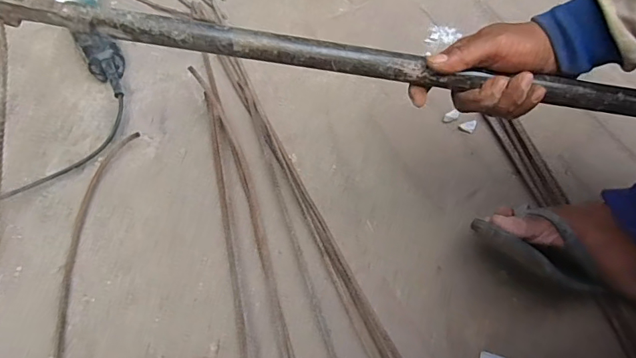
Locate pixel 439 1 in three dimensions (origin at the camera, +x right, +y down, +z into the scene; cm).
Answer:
(22.8, -33.5, 83.7)

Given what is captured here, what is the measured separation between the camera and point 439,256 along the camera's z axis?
0.619m

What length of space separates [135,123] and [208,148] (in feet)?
0.427

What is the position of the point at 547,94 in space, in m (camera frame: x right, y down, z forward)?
(0.214, -0.079, 0.416)

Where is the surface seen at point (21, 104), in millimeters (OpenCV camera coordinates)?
(-489, -123, 755)

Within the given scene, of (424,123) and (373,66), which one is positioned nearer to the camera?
(373,66)

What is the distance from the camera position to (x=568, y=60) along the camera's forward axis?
0.403 m

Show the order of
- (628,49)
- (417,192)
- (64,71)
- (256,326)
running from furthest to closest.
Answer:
1. (64,71)
2. (417,192)
3. (256,326)
4. (628,49)

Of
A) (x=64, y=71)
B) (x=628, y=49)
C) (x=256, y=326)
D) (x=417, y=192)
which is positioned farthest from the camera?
(x=64, y=71)

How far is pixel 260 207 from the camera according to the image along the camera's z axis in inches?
25.20

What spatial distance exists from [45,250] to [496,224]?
0.597m

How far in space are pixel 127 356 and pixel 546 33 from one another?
0.591m

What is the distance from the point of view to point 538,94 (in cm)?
40.8

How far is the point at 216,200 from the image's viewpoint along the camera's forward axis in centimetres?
66.8

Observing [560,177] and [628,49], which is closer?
[628,49]

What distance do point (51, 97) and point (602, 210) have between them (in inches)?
33.04

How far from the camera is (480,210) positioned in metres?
0.651

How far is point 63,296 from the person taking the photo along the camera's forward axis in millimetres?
617

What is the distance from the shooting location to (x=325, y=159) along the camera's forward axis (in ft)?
2.265

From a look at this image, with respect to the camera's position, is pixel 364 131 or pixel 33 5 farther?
pixel 364 131

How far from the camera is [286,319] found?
582 mm

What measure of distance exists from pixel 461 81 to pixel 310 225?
302mm

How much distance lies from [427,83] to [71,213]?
540 mm
